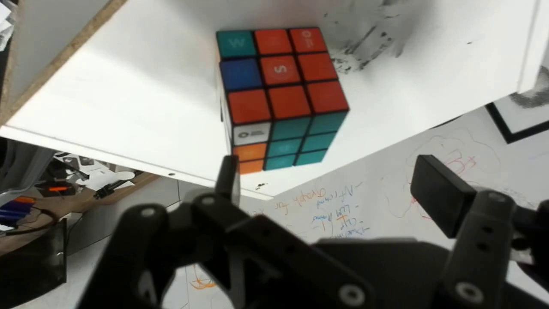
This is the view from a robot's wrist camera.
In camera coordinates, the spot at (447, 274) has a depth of 0.07 m.
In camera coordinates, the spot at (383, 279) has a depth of 0.08 m.
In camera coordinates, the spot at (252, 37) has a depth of 0.19 m.
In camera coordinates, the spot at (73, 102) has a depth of 0.20 m.
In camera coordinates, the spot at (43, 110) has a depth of 0.20 m.
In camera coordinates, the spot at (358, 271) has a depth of 0.08 m.
